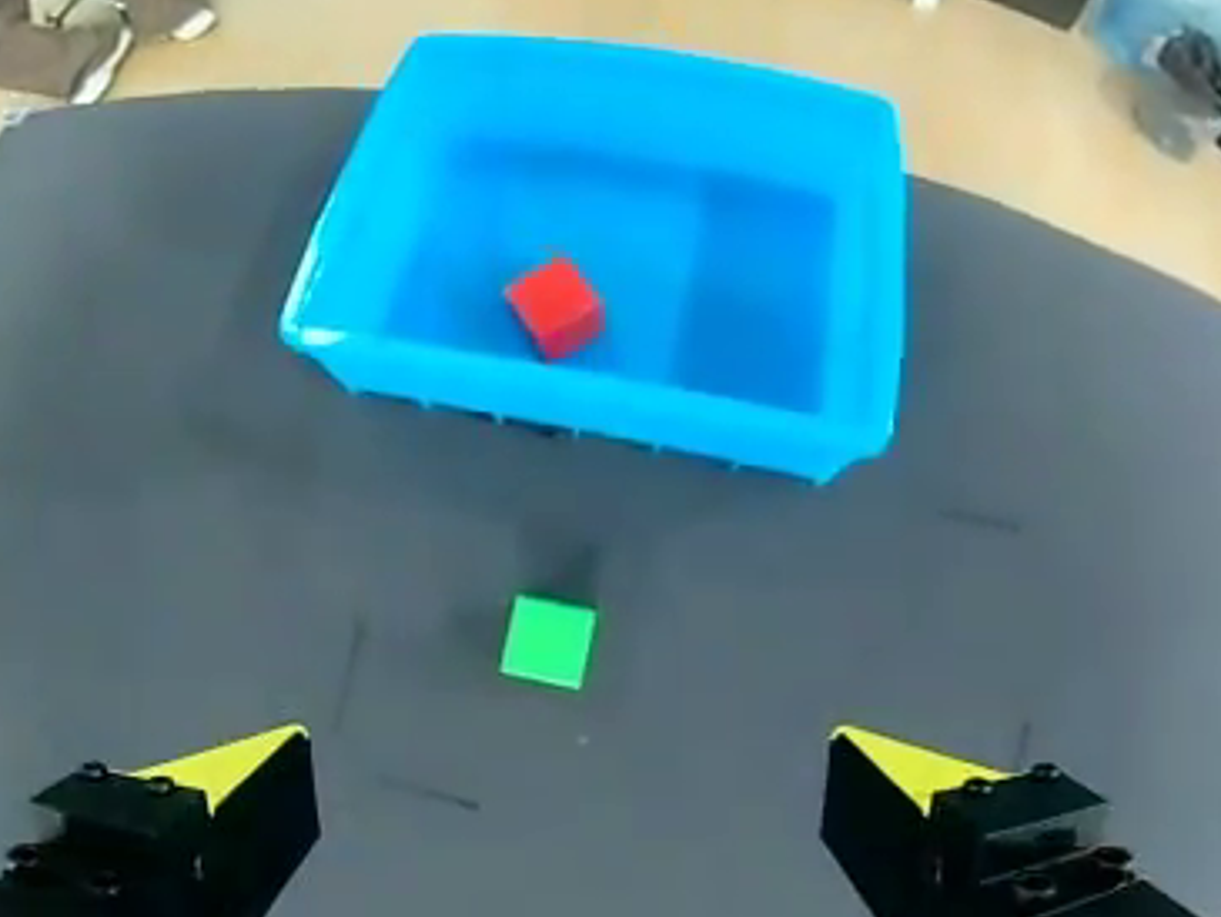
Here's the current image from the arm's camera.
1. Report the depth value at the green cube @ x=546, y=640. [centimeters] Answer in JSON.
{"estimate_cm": 25.8}
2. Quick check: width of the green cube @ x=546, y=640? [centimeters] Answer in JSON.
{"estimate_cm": 3.2}
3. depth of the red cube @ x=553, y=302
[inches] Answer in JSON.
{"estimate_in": 11.2}
